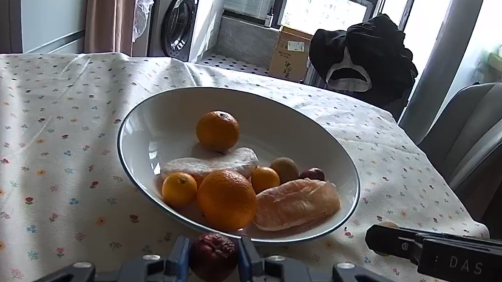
Operator: In this wrist-camera image, is the white bowl located at (158,130) closer to the camera than the dark red wrinkled fruit located at (213,260) or farther from it?
Robot: Farther
Operator: Considering the gripper fingers open to 4.5 centimetres, is the dark red wrinkled fruit located at (213,260) narrow enough to fit between them? True or false?
Robot: True
Operator: To sit in the horizontal centre of the image, should the white bowl located at (158,130) move right or left?
Robot: Right
